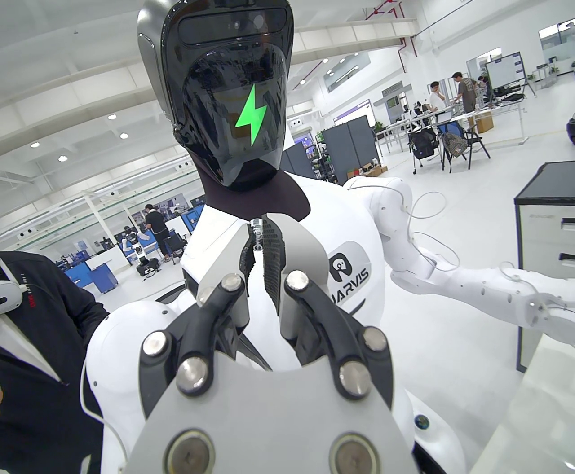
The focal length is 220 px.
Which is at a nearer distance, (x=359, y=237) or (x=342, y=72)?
(x=359, y=237)

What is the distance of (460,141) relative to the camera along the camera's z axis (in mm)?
2749

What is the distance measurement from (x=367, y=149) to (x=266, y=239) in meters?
4.610

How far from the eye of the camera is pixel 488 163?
2.914m

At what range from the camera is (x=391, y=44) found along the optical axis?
17.157 ft

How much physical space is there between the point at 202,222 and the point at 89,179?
273.97 inches

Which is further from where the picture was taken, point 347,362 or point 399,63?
point 399,63

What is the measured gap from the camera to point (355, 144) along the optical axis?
13.196 ft

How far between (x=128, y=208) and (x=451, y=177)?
6.975 meters

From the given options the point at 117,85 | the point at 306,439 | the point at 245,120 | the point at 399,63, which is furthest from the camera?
the point at 399,63

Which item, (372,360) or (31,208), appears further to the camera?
(31,208)

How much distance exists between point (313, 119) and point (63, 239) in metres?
7.101

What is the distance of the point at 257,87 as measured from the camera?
236mm

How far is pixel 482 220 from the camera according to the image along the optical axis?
6.535 ft

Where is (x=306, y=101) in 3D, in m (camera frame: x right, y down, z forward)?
(0.856, -3.551, 5.826)

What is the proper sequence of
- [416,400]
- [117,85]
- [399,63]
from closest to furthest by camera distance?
[416,400] → [117,85] → [399,63]

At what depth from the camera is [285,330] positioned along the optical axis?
0.094 meters

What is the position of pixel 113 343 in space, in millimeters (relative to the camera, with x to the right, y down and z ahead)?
(-193, 135, 253)

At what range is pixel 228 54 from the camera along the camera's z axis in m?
0.206

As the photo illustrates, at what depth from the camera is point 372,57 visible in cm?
554.2

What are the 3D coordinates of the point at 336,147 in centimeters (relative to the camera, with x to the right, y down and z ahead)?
(113.0, -153.4, 395.0)

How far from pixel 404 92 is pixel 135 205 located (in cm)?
778.1

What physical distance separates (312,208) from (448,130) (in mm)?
3772
